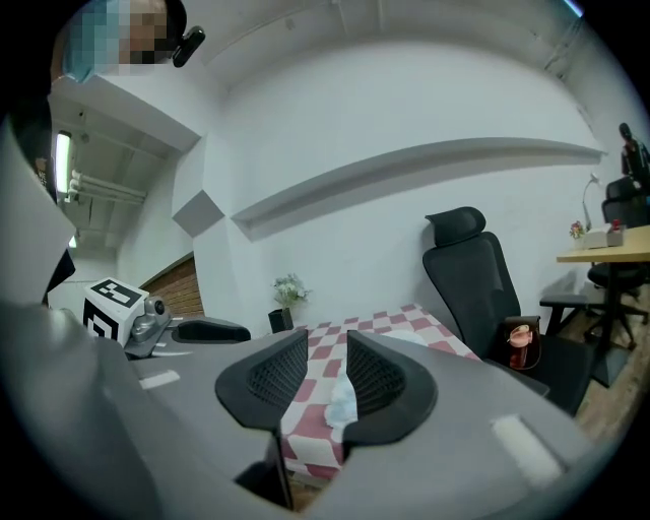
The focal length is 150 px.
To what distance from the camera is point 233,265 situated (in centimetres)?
78.8

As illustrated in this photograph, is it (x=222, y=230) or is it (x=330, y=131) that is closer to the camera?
(x=330, y=131)

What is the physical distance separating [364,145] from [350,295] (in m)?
0.768

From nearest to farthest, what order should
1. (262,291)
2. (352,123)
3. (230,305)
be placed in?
(352,123)
(230,305)
(262,291)

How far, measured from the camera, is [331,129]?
0.679 m

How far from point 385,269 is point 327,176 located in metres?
0.565

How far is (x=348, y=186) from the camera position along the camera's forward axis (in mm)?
812

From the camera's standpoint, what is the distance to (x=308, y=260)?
0.869 metres

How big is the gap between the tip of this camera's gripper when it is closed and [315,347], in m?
0.507

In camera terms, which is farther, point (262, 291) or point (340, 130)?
point (262, 291)

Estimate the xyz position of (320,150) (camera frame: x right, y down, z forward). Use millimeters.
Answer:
(-30, -547, 693)

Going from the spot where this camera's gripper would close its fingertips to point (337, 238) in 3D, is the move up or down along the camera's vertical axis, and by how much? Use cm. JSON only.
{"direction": "up", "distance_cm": 15.6}

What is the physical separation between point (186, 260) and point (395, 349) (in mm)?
1760

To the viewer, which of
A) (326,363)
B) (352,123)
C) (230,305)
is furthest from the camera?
(230,305)

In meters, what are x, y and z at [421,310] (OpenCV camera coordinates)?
(0.409, 0.228, 0.570)

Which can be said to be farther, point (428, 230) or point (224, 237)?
point (224, 237)

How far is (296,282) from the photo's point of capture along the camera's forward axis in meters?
0.815

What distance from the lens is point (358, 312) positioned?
787mm

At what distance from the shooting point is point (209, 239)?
85.1cm

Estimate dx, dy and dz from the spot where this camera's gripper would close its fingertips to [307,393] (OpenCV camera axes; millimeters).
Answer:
(-38, 269, 181)

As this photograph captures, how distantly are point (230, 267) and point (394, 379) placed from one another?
36.89 inches

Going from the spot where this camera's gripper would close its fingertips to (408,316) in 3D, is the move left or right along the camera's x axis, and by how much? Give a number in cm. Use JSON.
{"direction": "right", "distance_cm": 34.6}

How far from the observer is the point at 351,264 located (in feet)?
2.645

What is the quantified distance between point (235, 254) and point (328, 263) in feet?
1.813

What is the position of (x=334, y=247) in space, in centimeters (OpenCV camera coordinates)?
(4.6, -5.3, 83.2)

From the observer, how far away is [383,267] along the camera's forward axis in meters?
0.764

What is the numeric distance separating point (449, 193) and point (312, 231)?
80.9 centimetres
